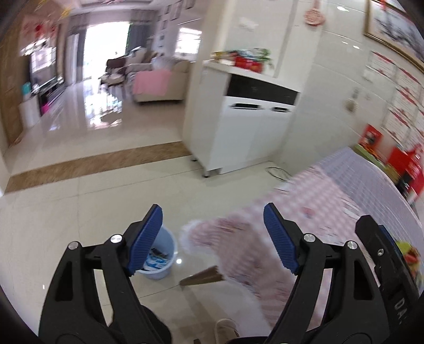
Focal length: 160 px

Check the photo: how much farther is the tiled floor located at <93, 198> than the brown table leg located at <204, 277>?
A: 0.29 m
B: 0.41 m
B
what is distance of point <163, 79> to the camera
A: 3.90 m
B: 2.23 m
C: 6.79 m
B
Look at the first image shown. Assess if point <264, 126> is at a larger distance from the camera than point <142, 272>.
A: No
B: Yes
B
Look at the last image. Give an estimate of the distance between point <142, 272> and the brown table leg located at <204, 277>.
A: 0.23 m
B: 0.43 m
A
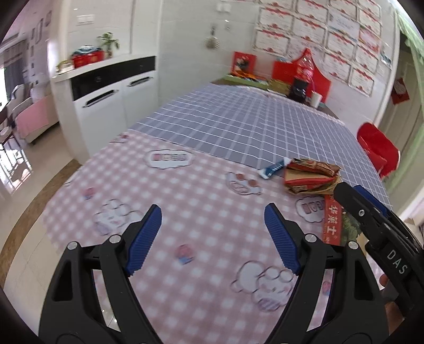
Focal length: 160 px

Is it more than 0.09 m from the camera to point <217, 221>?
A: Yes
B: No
A
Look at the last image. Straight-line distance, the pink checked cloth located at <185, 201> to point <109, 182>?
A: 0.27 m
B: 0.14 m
B
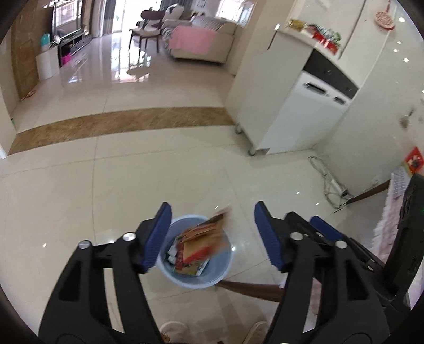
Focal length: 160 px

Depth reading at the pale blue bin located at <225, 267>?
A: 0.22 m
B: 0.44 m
B
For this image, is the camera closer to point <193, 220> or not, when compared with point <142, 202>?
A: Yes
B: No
A
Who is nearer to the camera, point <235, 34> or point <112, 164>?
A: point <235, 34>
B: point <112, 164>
B
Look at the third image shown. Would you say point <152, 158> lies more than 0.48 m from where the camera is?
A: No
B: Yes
B
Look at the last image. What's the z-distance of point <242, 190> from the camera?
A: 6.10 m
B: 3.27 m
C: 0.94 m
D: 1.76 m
C
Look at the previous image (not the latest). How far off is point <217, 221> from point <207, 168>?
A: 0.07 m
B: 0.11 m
B
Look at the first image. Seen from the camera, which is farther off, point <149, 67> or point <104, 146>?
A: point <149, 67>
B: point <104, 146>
A
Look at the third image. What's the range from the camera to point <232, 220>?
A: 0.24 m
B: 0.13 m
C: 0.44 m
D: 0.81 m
D
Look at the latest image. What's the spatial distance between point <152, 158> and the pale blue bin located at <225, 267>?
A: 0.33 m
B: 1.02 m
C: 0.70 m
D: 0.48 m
C
